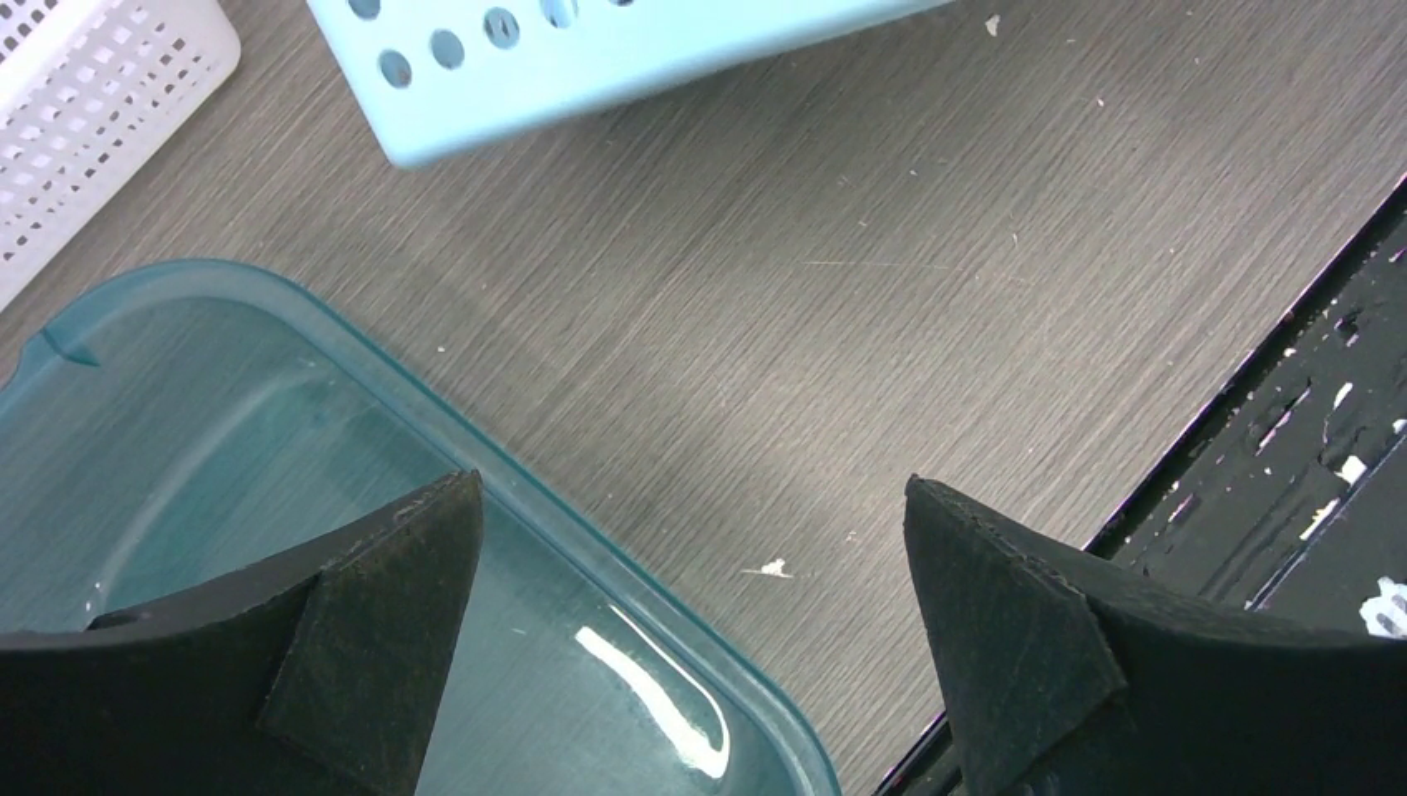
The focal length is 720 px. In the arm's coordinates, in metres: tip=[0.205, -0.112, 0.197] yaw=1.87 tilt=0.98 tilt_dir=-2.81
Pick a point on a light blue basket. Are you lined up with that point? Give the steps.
Light blue basket: pixel (467, 70)
Where the gripper would land if lowered straight down: (721, 484)
Error right in the image ≈ -0.060 m
Error up in the image ≈ 0.107 m
Image right, in the arm's axes = (cos(yaw), sin(yaw)) = (cos(1.87), sin(1.87)) = (-0.295, 0.956)
Image up, in the arm's axes = (-sin(yaw), cos(yaw)) = (-0.956, -0.295)
Move = error right × image right + error up × image up = -0.060 × (-0.295, 0.956) + 0.107 × (-0.956, -0.295) = (-0.085, -0.089) m
Target = tip + move = (0.205, -0.112) + (-0.085, -0.089) = (0.120, -0.201) m
Distance to move = √((-0.085)² + (-0.089)²) = 0.123 m
Lined up (within 0.02 m)? 0.123 ≥ 0.02, so no
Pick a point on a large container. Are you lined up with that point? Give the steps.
Large container: pixel (218, 427)
Where the gripper would land if lowered straight down: (721, 484)
Error right in the image ≈ -0.244 m
Error up in the image ≈ 0.028 m
Image right, in the arm's axes = (cos(yaw), sin(yaw)) = (cos(1.87), sin(1.87)) = (-0.295, 0.956)
Image up, in the arm's axes = (-sin(yaw), cos(yaw)) = (-0.956, -0.295)
Move = error right × image right + error up × image up = -0.244 × (-0.295, 0.956) + 0.028 × (-0.956, -0.295) = (0.045, -0.242) m
Target = tip + move = (0.205, -0.112) + (0.045, -0.242) = (0.250, -0.354) m
Distance to move = √(0.045² + (-0.242)²) = 0.246 m
Lined up (within 0.02 m)? 0.246 ≥ 0.02, so no
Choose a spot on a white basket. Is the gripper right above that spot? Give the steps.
White basket: pixel (115, 65)
Where the gripper would land if lowered straight down: (721, 484)
Error right in the image ≈ -0.243 m
Error up in the image ≈ 0.170 m
Image right, in the arm's axes = (cos(yaw), sin(yaw)) = (cos(1.87), sin(1.87)) = (-0.295, 0.956)
Image up, in the arm's axes = (-sin(yaw), cos(yaw)) = (-0.956, -0.295)
Move = error right × image right + error up × image up = -0.243 × (-0.295, 0.956) + 0.170 × (-0.956, -0.295) = (-0.091, -0.282) m
Target = tip + move = (0.205, -0.112) + (-0.091, -0.282) = (0.114, -0.394) m
Distance to move = √((-0.091)² + (-0.282)²) = 0.296 m
Lined up (within 0.02 m)? 0.296 ≥ 0.02, so no
